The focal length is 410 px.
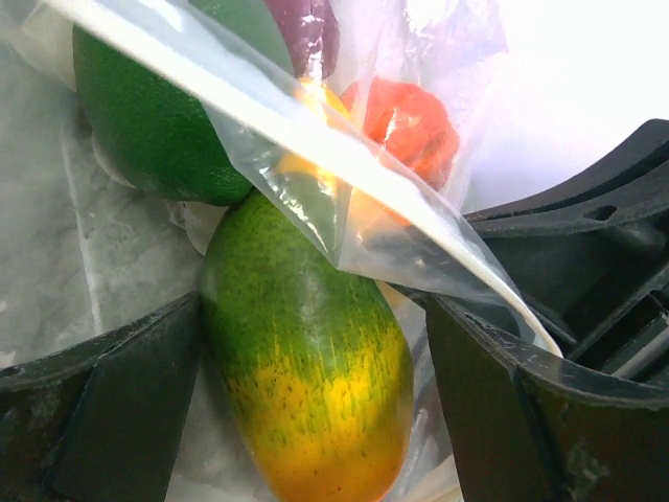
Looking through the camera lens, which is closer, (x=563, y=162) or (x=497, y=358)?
(x=497, y=358)

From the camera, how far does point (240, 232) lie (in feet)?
0.463

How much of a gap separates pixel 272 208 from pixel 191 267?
4.5 cm

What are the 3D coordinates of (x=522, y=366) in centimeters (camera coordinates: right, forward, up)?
(3.9, 8.4, -2.3)

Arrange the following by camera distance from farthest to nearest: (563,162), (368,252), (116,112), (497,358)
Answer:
(563,162) → (368,252) → (116,112) → (497,358)

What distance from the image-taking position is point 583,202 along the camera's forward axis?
0.139 m

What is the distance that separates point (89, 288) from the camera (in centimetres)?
12.8

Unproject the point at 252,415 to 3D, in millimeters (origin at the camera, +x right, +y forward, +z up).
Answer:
(-26, 132, -52)

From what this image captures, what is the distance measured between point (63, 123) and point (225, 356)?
0.306 ft

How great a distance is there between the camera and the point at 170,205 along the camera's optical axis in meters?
0.160

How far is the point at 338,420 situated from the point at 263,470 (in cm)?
3.4

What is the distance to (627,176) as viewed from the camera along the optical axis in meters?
0.140

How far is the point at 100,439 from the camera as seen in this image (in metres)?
0.082

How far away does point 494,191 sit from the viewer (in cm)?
39.4

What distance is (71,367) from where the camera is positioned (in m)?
0.081

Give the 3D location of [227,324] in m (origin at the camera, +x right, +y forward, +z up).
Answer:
(-0.035, 0.135, -0.023)

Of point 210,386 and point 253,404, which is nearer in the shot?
point 253,404

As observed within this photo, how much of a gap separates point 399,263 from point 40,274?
110 mm

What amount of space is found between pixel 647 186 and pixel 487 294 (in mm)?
59

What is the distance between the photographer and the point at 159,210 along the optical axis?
155 millimetres

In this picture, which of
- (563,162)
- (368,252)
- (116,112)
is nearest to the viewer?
(116,112)

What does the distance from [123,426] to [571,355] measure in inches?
5.31
